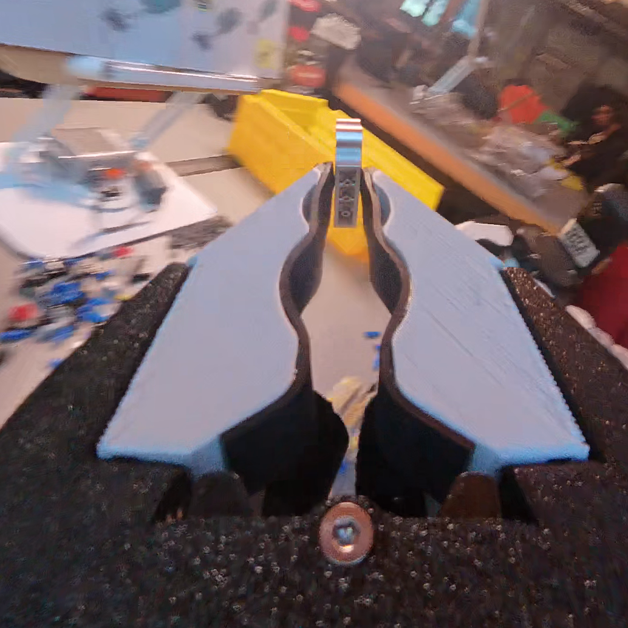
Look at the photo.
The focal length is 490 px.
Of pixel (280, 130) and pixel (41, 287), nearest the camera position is pixel (41, 287).
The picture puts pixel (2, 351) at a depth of 0.343 m.
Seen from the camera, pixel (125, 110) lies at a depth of 0.666 m.
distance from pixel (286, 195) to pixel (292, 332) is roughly 0.045 m
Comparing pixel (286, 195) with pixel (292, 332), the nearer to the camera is pixel (292, 332).
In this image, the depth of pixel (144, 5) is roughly 0.340 m.
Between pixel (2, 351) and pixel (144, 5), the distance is 0.261 m.
